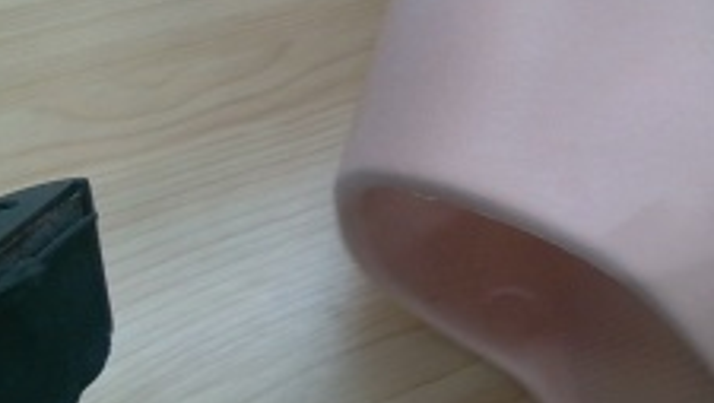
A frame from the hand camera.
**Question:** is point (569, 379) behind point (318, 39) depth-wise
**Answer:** No.

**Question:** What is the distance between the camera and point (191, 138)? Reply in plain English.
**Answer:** Its depth is about 20.6 cm.

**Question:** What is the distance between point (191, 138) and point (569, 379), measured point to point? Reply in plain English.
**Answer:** They're about 12.5 cm apart.

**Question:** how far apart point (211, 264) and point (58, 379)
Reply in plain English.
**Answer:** roughly 11.1 cm

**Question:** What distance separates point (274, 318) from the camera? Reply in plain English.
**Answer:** Close to 18.5 cm.

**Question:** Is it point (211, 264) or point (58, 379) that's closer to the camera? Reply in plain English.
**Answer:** Point (58, 379) is in front.

